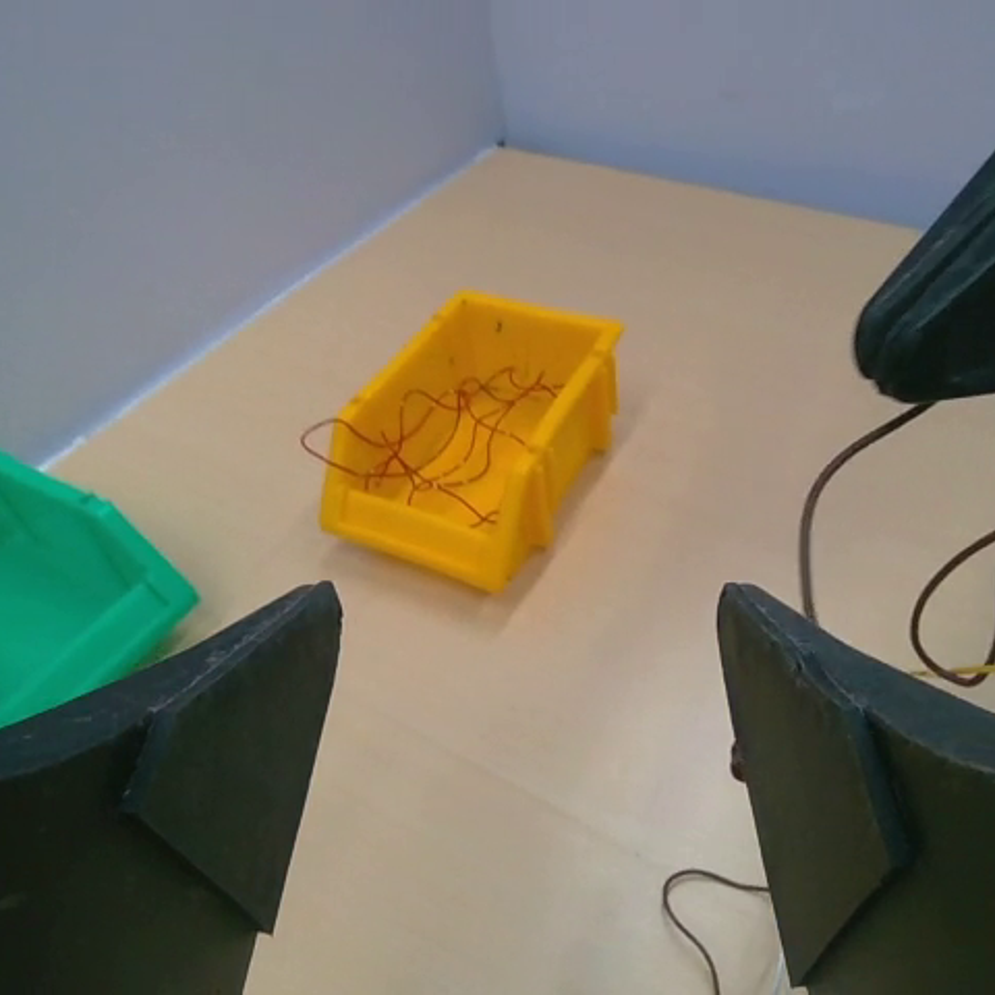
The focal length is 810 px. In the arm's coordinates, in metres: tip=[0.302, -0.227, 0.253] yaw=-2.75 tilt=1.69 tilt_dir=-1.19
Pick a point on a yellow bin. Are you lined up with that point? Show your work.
Yellow bin: pixel (459, 455)
Spot straight below the gripper: (596, 985)
Gap right in the image ≈ -0.080 m
Gap up in the image ≈ 0.310 m
Image right, in the arm's axes = (cos(yaw), sin(yaw)) = (cos(-2.75), sin(-2.75)) = (-0.924, -0.382)
Image up, in the arm's axes = (-sin(yaw), cos(yaw)) = (0.382, -0.924)
Move = gap right × image right + gap up × image up = -0.080 × (-0.924, -0.382) + 0.310 × (0.382, -0.924) = (0.192, -0.256) m
Goal = tip + move = (0.302, -0.227) + (0.192, -0.256) = (0.494, -0.483) m
Distance to move = √(0.192² + (-0.256)²) = 0.320 m
Lined up (within 0.02 m)? 0.320 ≥ 0.02, so no
